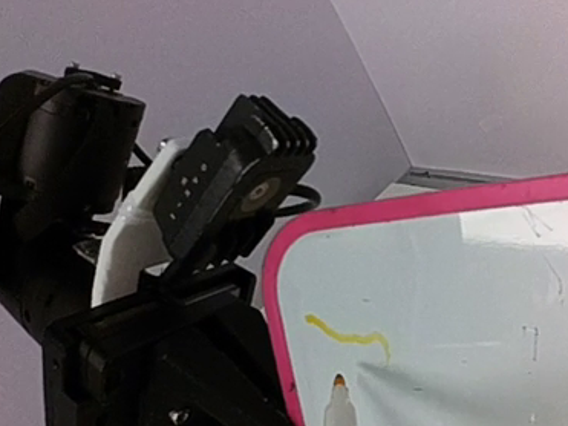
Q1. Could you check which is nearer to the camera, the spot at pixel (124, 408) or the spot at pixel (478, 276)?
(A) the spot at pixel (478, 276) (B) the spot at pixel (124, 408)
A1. A

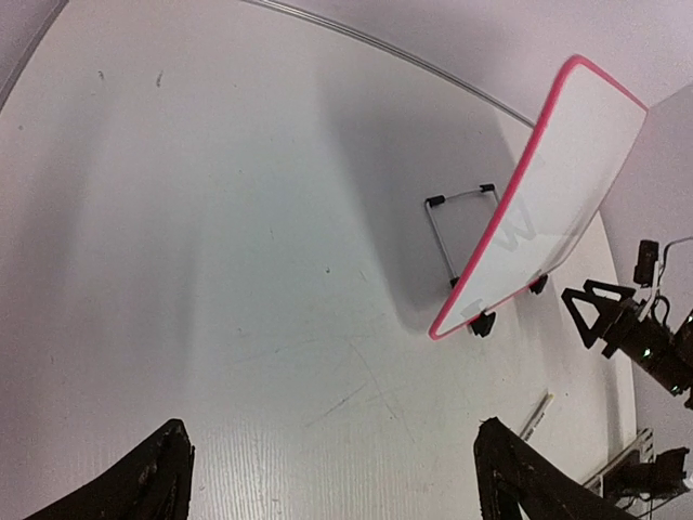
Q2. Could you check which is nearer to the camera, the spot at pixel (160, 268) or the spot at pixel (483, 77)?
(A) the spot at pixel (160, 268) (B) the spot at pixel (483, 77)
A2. A

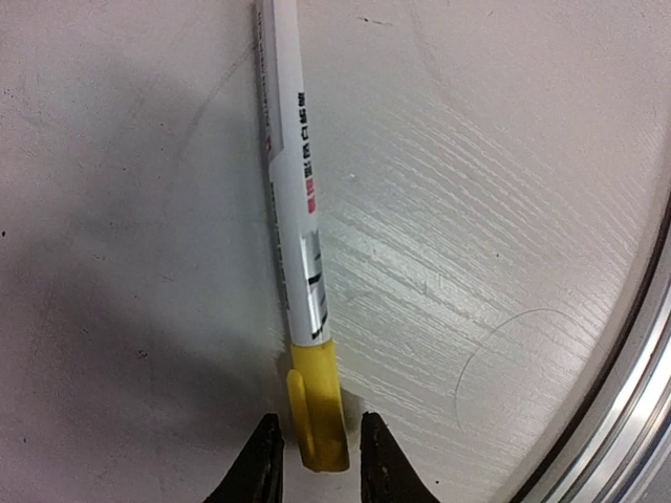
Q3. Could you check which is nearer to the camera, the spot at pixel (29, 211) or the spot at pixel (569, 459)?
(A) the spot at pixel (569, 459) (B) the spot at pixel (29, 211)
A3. B

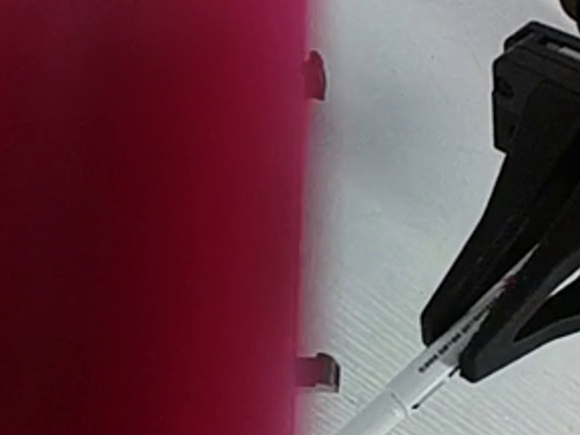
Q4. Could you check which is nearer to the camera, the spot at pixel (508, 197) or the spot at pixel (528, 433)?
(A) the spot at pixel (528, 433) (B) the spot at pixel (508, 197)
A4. B

